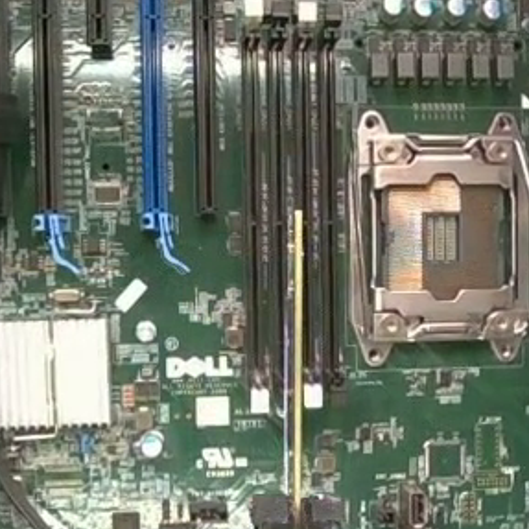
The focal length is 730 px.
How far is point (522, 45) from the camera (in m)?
0.30
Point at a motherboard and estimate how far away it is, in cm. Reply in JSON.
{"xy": [288, 273], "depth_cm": 28.8}
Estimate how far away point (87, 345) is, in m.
0.28
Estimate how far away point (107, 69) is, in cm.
28.5
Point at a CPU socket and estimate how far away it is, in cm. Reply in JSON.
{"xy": [439, 227], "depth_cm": 29.7}
